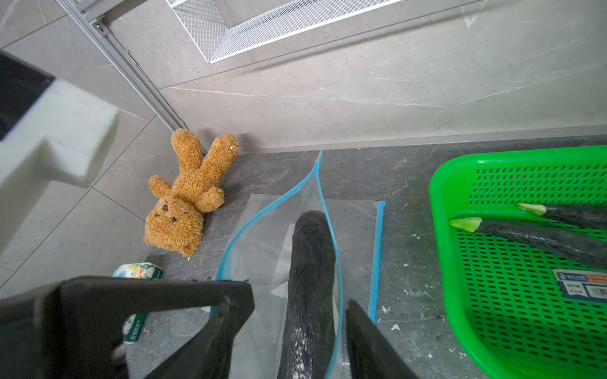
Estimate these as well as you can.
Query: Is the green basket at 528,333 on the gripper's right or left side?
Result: right
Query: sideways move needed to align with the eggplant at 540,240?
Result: 328mm right
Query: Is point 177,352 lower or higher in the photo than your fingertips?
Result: lower
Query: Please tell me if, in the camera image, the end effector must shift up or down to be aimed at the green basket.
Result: down
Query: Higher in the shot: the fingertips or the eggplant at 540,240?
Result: the eggplant at 540,240
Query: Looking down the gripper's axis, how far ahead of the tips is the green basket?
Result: 98mm
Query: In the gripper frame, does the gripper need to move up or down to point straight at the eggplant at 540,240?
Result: down
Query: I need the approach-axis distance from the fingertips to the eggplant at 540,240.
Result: 165mm
